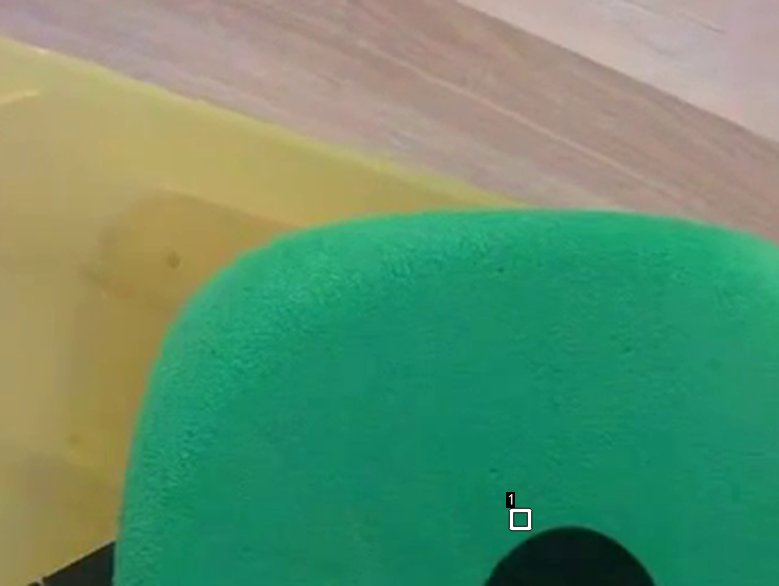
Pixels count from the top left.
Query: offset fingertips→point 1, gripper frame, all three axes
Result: Head 4 millimetres left, 24 millimetres up and 39 millimetres back.
